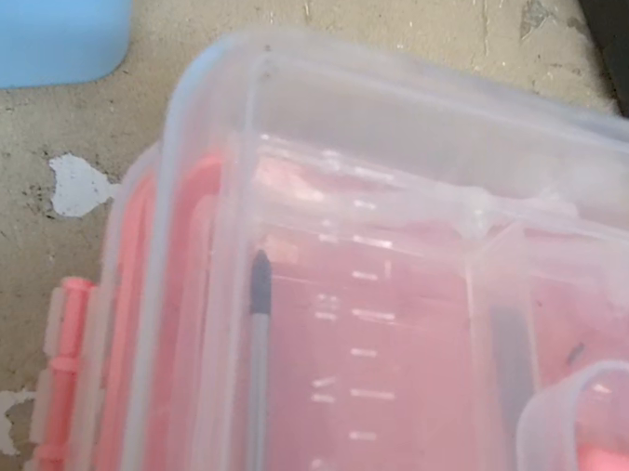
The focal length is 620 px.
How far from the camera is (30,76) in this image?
0.209 meters

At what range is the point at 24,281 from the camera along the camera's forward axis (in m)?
0.194

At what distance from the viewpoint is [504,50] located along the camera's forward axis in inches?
11.74

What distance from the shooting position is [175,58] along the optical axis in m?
0.239

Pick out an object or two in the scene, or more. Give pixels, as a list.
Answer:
- thin screwdriver [259, 458]

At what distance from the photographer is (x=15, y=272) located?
19.4 cm

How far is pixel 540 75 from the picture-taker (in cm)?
29.8

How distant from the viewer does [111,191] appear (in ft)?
0.697

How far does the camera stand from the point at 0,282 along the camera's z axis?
0.192m
